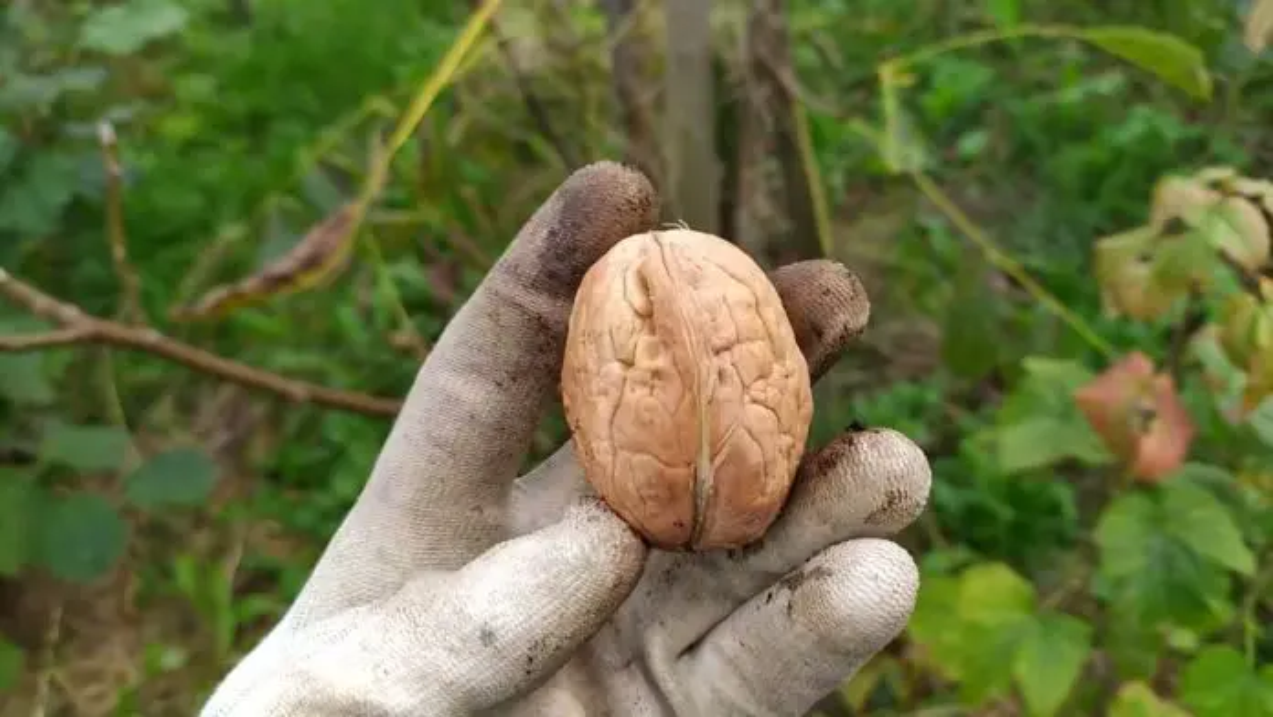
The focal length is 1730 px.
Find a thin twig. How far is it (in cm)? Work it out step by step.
Position in the image: (117, 227)
Opposite edges: (105, 123), (132, 322)
Apparent span = sqrt((132 - 105)**2 + (322 - 123)**2) = 201 px
True span ~ 5.3 cm
Distance from the camera = focal length * true span / apparent span = 1730 * 5.3 / 201 = 45.6 cm
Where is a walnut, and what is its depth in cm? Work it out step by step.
Position in the image: (686, 390)
Opposite edges: (653, 233), (716, 547)
Apparent span = sqrt((716 - 653)**2 + (547 - 233)**2) = 320 px
True span ~ 5.9 cm
Distance from the camera = focal length * true span / apparent span = 1730 * 5.9 / 320 = 31.9 cm
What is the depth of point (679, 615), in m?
0.34
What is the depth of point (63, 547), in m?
0.47
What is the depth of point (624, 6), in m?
0.47
